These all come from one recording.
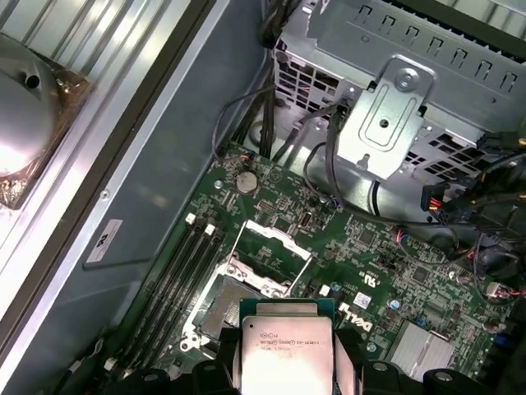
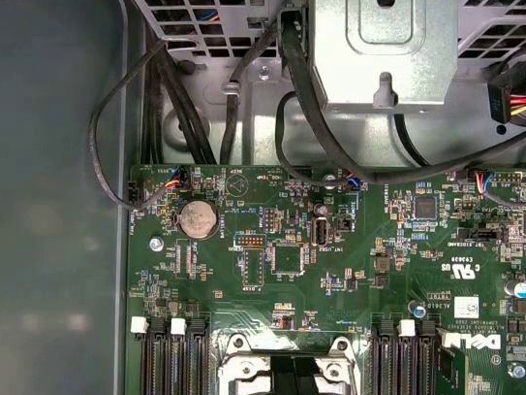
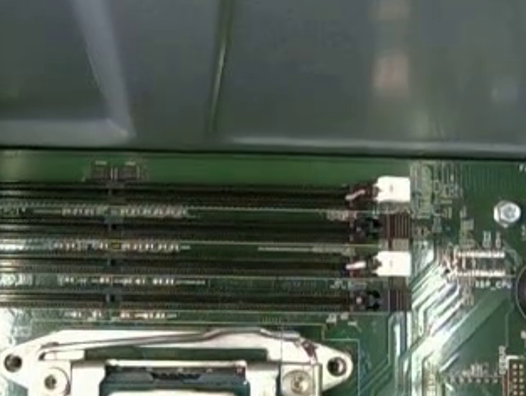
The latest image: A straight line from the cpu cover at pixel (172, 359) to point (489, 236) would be 10 centimeters long.
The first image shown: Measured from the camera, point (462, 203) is 22 centimeters away.
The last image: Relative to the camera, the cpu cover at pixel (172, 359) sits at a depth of 19 centimeters.
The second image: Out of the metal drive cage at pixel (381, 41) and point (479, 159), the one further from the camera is point (479, 159).
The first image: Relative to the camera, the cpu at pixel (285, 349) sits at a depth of 14 centimeters.
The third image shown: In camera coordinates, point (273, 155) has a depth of 20 centimeters.
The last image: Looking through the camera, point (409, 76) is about 15 centimeters away.
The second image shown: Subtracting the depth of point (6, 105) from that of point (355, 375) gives 8 centimeters.
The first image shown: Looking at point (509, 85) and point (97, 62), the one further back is point (97, 62).
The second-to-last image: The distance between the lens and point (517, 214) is 20 centimeters.
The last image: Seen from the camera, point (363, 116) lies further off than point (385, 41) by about 5 centimeters.
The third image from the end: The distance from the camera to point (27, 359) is 19 centimeters.
